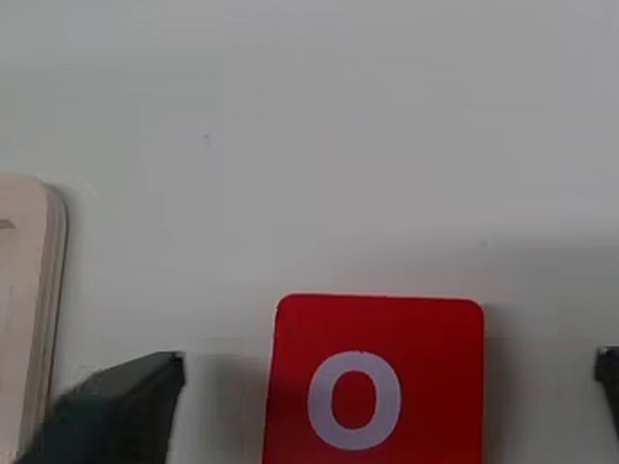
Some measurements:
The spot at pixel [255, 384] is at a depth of 4.6 inches.
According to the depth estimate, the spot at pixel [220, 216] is 5.2 inches from the camera.
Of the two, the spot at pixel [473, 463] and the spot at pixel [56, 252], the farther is the spot at pixel [56, 252].
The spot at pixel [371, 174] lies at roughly 5.2 inches from the camera.
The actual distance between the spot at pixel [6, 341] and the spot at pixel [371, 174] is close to 2.8 inches.
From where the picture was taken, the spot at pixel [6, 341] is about 4.9 inches away.
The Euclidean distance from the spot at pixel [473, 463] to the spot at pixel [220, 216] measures 2.5 inches.
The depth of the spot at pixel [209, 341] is 4.8 inches.
